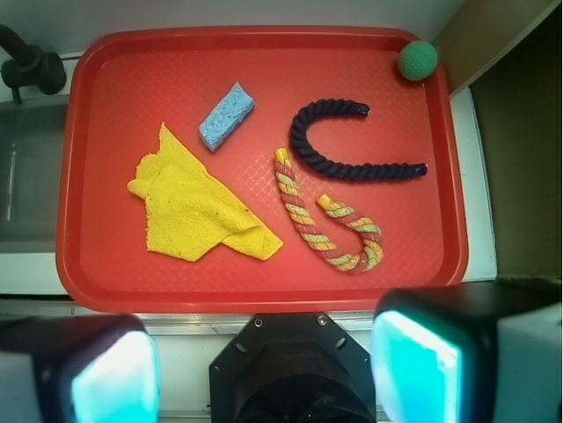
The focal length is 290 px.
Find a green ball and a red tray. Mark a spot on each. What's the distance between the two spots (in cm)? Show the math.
Green ball: at (418, 59), depth ~ 28.0 cm
Red tray: at (263, 290), depth ~ 27.8 cm
Gap in the image plane ~ 27.7 cm
Depth gap = 28.0 - 27.8 = 0.2 cm
Straight-line distance = sqrt(gap in the image plane**2 + depth gap**2) = sqrt(27.7**2 + 0.2**2) = 27.7 cm
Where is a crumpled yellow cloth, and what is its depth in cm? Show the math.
Position in the image: (194, 206)
Edge pixels: (155, 252), (222, 184)
Apparent span = sqrt((222 - 155)**2 + (252 - 184)**2) = 95 px
Real span ~ 9.1 cm
Depth = focal length * real span / apparent span = 290 * 9.1 / 95 = 27.8 cm
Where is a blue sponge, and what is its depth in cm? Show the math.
Position in the image: (226, 116)
Edge pixels: (203, 141), (246, 93)
Apparent span = sqrt((246 - 203)**2 + (141 - 93)**2) = 64 px
Real span ~ 6.5 cm
Depth = focal length * real span / apparent span = 290 * 6.5 / 64 = 29.5 cm
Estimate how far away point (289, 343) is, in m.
0.240
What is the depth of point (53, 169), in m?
0.291
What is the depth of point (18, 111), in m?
0.298
